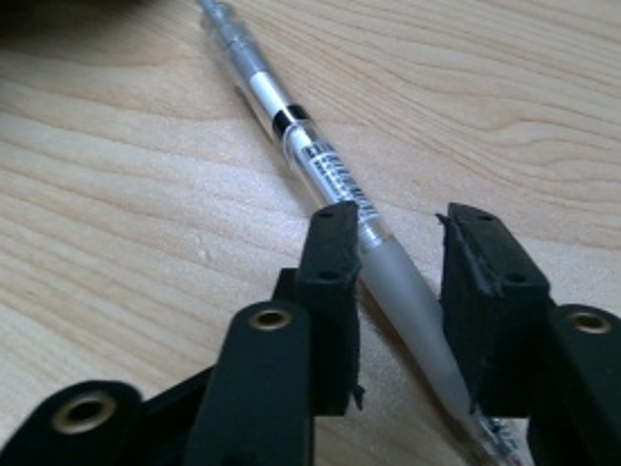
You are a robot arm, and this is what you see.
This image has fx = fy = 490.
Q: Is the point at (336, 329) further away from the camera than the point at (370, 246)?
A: no
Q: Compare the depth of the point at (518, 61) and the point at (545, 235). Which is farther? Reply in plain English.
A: For the point at (518, 61) versus the point at (545, 235), the deeper object is the point at (518, 61).
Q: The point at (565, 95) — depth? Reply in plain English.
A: Seen from the camera, the point at (565, 95) lies at a depth of 5.5 inches.
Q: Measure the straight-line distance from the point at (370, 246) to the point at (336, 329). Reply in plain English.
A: The vector from the point at (370, 246) to the point at (336, 329) has a length of 1.1 inches.
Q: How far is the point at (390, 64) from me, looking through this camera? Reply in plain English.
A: Seen from the camera, the point at (390, 64) lies at a depth of 5.8 inches.
